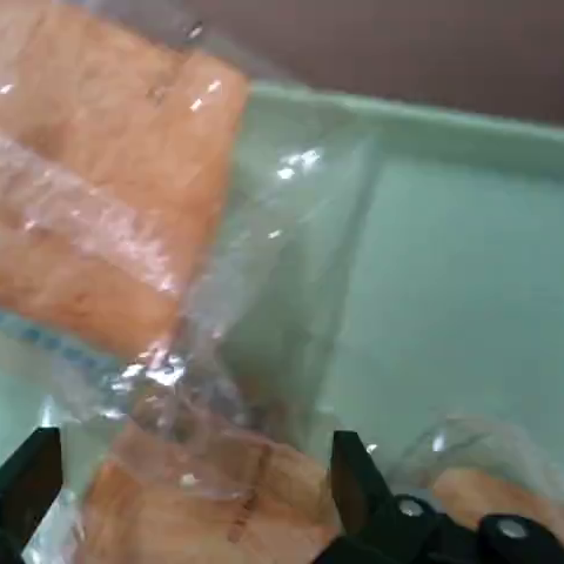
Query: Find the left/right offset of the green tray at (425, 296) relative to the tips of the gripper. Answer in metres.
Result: right by 0.074
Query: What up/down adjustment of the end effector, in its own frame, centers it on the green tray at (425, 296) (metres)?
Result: up by 0.049
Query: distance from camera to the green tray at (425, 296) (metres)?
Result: 0.146
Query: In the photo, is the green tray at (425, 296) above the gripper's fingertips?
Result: yes
